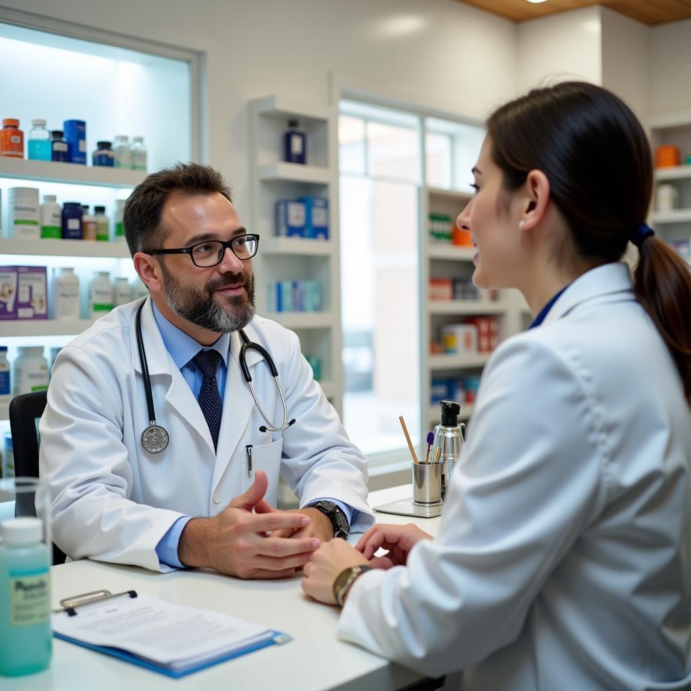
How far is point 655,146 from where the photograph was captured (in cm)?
526

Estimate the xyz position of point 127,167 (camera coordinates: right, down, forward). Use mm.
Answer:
(-858, -701, 3240)

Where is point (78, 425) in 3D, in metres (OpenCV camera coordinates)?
(-0.54, 0.16, 1.67)

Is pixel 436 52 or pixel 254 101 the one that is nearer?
pixel 254 101

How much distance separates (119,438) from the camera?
1750 millimetres

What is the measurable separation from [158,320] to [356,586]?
1051 mm

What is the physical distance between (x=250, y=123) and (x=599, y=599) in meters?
3.08

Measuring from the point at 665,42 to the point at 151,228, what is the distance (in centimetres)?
433

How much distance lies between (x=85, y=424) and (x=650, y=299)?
1113 mm

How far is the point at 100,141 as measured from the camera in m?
3.29

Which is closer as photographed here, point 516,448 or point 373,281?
point 516,448

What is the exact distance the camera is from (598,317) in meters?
1.07

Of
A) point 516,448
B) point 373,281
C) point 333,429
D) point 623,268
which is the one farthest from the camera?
point 373,281

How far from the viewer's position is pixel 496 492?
0.96 meters

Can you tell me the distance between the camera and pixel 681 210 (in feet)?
16.8

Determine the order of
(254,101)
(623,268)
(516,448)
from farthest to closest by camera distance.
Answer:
(254,101) > (623,268) > (516,448)

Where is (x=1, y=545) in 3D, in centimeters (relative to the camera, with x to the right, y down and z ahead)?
(-43, 25, 102)

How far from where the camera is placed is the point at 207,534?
1.42m

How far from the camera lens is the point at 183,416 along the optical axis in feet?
5.97

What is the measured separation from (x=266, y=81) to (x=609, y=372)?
123 inches

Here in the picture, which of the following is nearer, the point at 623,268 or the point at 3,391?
the point at 623,268

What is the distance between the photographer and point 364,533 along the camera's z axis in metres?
1.66

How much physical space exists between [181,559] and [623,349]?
2.78 ft
